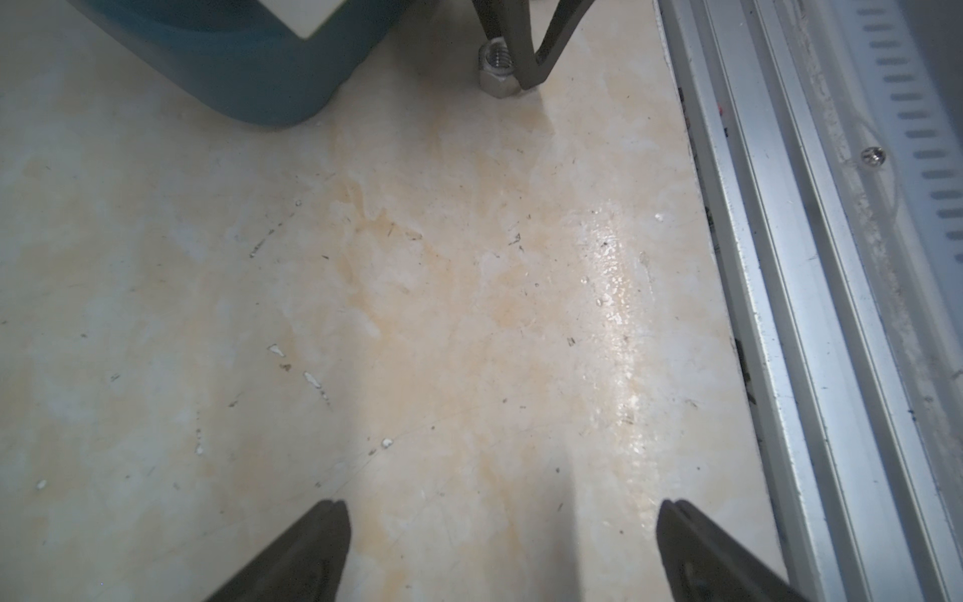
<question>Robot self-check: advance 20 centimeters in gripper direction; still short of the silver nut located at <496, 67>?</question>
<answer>No</answer>
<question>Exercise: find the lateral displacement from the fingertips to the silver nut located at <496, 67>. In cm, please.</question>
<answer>0.2 right</answer>
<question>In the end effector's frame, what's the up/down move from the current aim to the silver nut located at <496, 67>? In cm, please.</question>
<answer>11.8 up</answer>
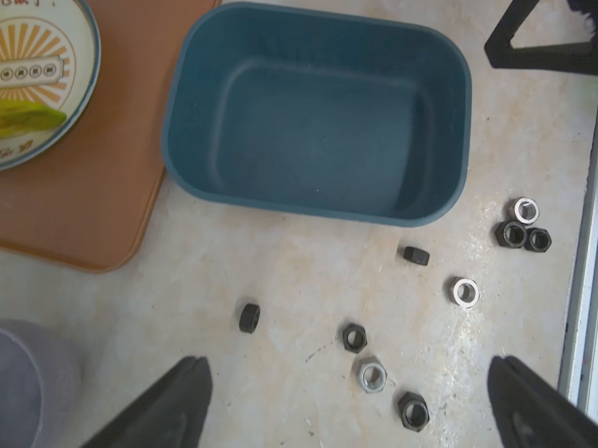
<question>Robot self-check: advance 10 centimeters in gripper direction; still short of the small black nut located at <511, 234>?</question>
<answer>Yes</answer>
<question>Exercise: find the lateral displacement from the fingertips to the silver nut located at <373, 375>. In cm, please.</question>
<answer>2.9 right</answer>
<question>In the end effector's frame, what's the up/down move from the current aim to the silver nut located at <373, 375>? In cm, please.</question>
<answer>16.8 down</answer>
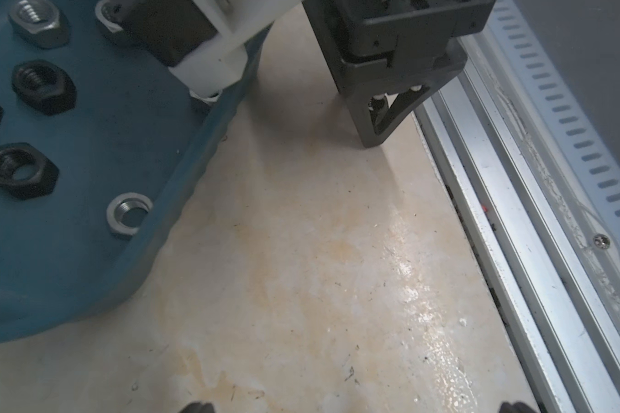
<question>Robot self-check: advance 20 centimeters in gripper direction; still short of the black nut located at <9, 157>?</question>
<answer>No</answer>
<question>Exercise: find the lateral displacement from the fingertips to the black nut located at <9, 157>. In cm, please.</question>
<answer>19.1 left</answer>
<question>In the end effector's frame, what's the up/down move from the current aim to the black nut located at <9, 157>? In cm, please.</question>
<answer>4.8 up</answer>
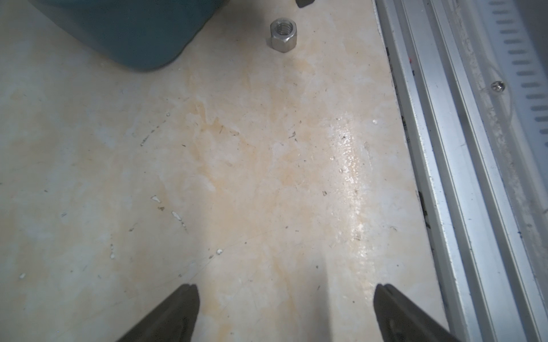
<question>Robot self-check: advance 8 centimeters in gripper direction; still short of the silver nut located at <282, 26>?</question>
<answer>Yes</answer>
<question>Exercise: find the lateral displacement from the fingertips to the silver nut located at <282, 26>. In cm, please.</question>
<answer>0.2 right</answer>
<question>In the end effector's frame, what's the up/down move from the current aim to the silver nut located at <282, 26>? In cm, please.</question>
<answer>12.7 up</answer>
